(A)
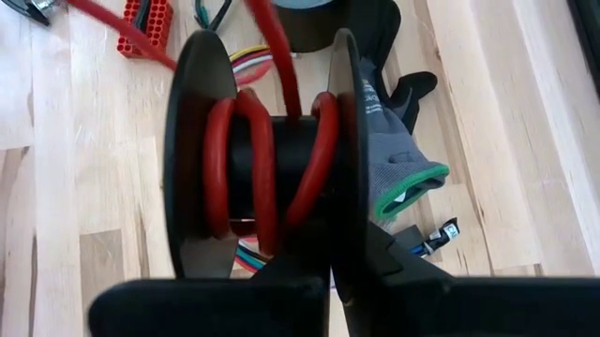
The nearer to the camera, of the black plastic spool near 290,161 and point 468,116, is the black plastic spool near 290,161.
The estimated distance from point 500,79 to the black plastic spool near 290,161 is 31 centimetres.
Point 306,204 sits 9 centimetres from the camera.
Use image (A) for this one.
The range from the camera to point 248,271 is 29 centimetres.
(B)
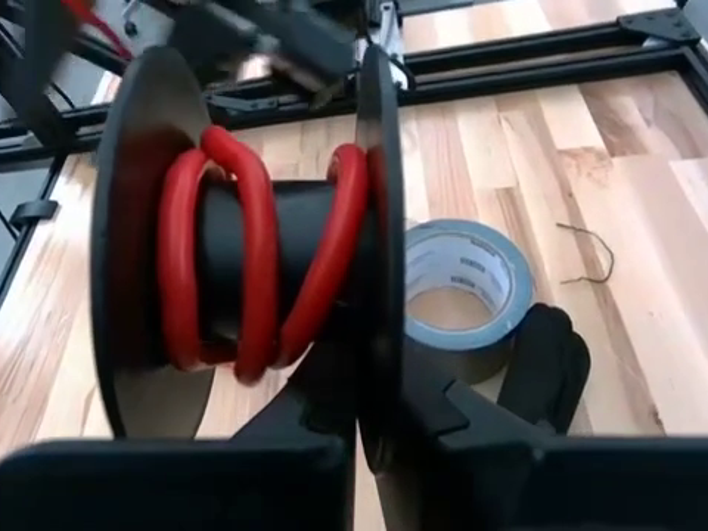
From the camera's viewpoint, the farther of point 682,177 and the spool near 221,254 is point 682,177.
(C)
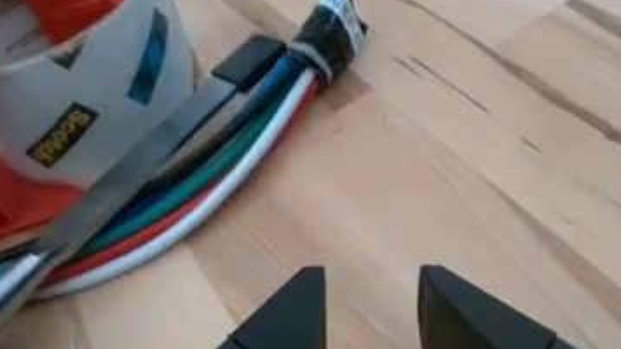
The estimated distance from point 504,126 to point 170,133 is 11 centimetres.
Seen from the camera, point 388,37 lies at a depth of 23 centimetres.
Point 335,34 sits 21 centimetres from the camera.
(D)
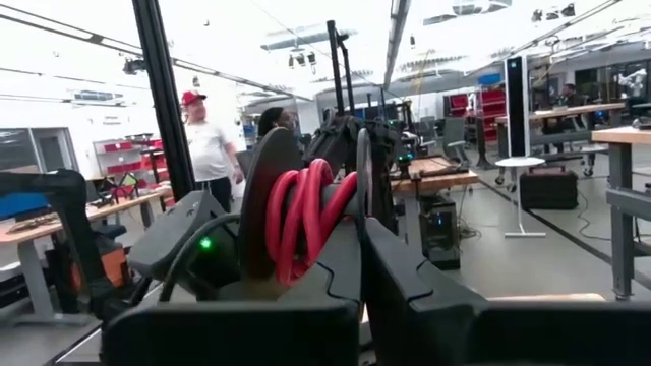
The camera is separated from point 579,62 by 492 centimetres.
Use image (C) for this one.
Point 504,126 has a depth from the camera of 19 centimetres.
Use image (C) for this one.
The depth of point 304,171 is 19 centimetres.
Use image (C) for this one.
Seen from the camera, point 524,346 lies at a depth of 7 centimetres.
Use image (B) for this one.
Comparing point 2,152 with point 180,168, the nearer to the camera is point 180,168.
